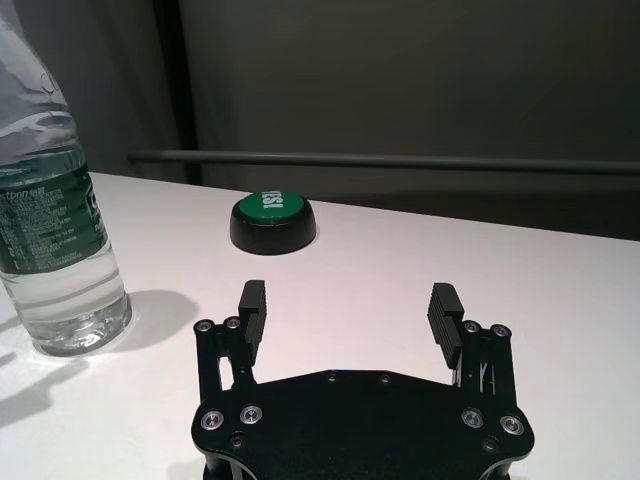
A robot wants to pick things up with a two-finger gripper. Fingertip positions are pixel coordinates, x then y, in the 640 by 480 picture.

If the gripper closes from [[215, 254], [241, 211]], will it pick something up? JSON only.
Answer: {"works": false, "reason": "slips"}

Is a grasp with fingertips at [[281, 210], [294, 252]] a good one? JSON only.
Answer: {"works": true}

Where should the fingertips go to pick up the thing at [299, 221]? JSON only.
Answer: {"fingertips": [[226, 231], [320, 228]]}

